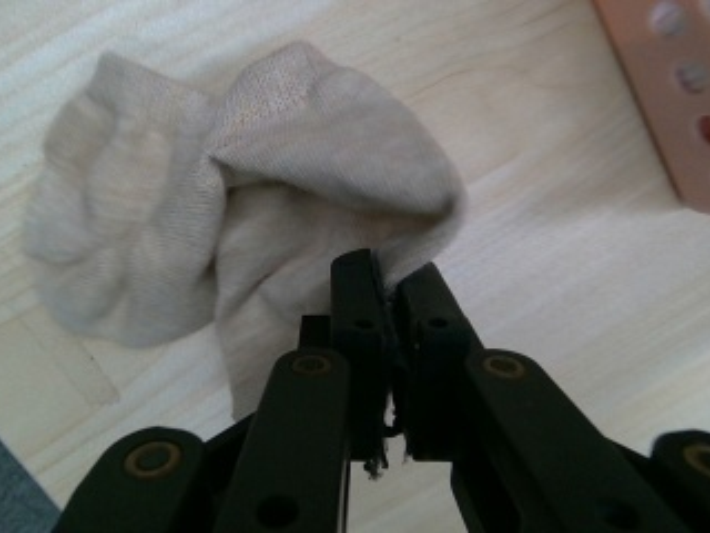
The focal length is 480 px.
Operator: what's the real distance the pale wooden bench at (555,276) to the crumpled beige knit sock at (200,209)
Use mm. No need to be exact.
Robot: 109 mm
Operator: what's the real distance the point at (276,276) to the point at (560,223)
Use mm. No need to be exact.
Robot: 89 mm
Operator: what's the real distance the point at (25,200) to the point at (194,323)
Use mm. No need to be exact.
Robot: 55 mm
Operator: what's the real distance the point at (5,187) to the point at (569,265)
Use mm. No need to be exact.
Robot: 163 mm
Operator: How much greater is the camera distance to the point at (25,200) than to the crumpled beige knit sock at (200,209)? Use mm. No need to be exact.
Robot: 22 mm
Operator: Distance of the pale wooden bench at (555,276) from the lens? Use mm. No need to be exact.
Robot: 152 mm
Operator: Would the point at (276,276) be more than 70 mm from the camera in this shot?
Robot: yep
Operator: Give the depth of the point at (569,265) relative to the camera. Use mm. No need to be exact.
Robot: 152 mm
